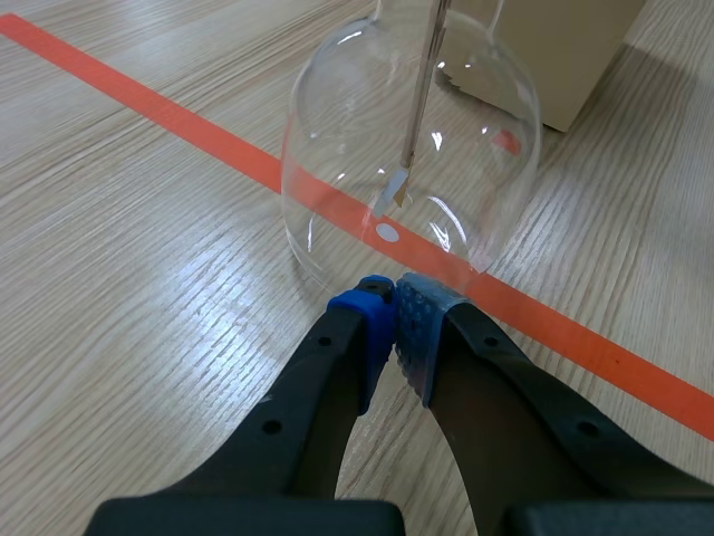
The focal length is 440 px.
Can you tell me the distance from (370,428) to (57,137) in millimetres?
216

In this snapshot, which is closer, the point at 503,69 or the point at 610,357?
the point at 610,357

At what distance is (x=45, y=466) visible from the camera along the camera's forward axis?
5.40 inches

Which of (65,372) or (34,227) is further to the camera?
(34,227)

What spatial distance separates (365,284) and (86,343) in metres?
0.108

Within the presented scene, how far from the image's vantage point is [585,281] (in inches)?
8.13

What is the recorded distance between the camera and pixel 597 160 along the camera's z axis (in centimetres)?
26.5

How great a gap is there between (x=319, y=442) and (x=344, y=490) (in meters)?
0.068

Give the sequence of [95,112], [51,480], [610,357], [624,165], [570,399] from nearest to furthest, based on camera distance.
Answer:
[570,399], [51,480], [610,357], [95,112], [624,165]

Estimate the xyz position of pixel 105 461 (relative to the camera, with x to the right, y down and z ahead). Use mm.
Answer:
(-82, 60, 140)

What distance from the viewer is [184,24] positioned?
0.306 meters

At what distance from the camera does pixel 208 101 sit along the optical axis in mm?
257

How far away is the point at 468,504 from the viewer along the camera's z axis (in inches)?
5.68

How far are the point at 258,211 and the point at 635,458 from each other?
7.03 inches

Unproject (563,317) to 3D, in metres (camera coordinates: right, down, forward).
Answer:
(0.090, 0.018, 0.193)

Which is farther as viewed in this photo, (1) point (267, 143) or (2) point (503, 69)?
(2) point (503, 69)

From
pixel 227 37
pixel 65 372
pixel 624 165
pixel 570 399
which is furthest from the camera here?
pixel 227 37

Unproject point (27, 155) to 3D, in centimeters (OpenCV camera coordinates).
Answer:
(-16.5, -6.0, 21.5)

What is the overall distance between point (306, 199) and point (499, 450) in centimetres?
14.9

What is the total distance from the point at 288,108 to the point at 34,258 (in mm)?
154

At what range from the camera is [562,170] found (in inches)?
10.04

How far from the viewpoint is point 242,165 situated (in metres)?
0.228

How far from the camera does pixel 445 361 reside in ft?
0.403
